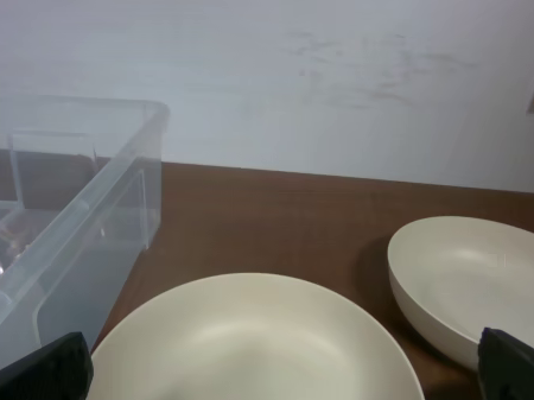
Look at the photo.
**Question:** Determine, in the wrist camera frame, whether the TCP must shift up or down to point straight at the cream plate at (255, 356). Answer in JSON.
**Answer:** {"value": "down"}

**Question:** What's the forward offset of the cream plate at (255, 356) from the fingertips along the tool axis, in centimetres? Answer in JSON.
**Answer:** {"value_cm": 15.8}

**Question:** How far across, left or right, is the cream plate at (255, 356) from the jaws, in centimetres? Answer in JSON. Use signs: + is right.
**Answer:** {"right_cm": -1.7}

